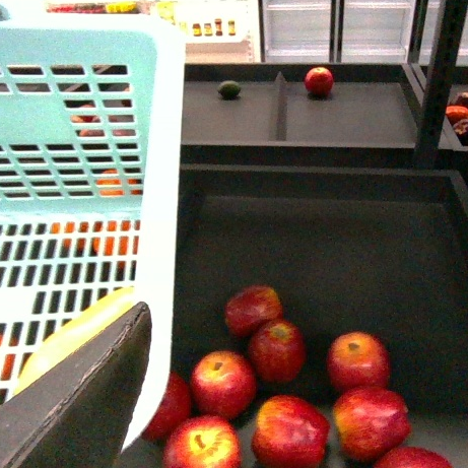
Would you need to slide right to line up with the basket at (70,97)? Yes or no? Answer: No
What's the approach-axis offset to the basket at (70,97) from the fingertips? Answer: 9.8 inches
